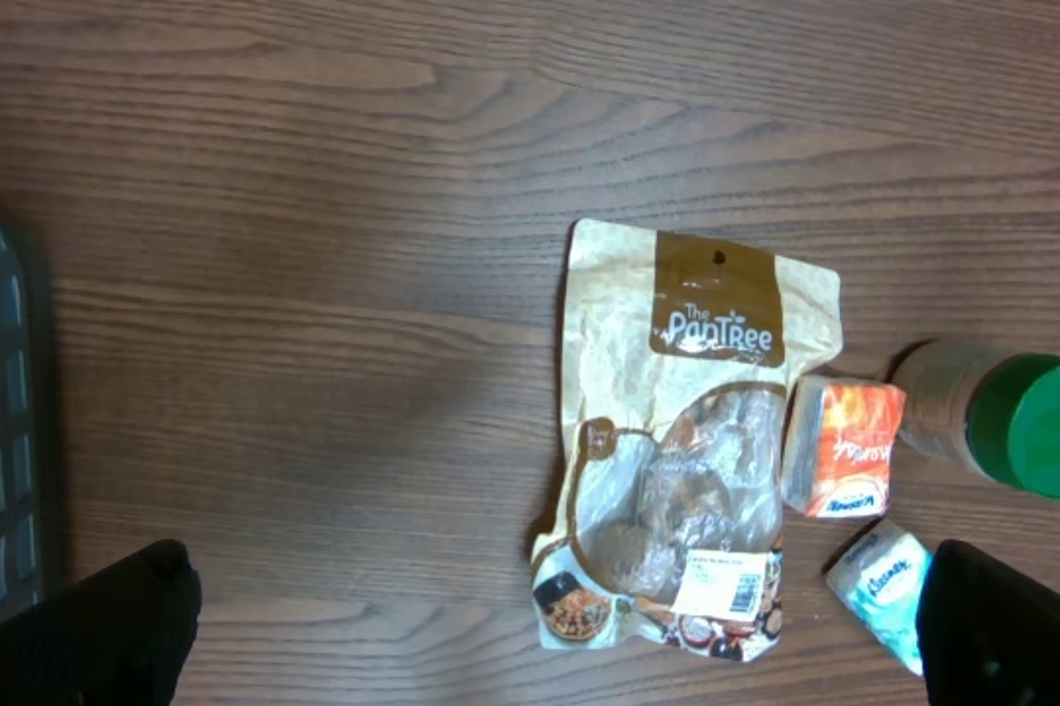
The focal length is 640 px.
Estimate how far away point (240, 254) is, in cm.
31.6
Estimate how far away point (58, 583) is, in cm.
31.8
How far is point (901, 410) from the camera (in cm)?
33.9
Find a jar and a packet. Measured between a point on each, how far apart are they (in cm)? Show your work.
Jar: at (1015, 413), depth ≈ 28.6 cm
Packet: at (701, 315), depth ≈ 32.0 cm
Gap in the image plane ≈ 14.1 cm
Depth gap = 32.0 - 28.6 = 3.4 cm
Straight-line distance = √(gap in the image plane² + depth gap²) = √(14.1² + 3.4²) = 14.5 cm
